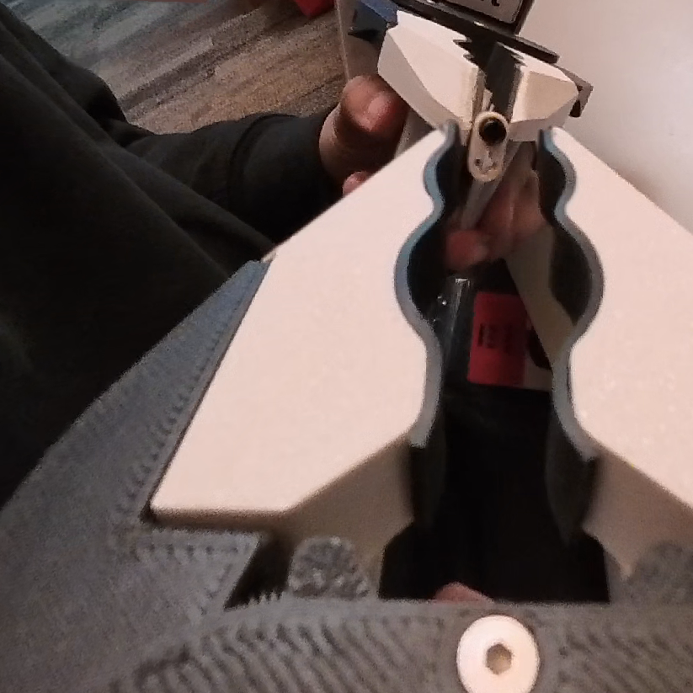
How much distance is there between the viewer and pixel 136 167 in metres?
0.343

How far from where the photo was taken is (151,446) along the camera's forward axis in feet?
0.261

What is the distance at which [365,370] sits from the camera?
0.082 m

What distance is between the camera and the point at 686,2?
11.85 inches

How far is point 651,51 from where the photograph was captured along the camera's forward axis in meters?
0.300

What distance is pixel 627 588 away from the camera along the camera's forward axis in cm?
6.0

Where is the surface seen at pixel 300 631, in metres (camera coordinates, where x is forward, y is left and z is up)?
(0.060, 0.002, -0.020)

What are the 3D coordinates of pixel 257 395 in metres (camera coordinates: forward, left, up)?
(0.082, 0.009, -0.004)

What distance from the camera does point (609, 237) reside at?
0.093 meters

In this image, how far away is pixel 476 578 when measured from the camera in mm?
269

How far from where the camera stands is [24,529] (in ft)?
0.249
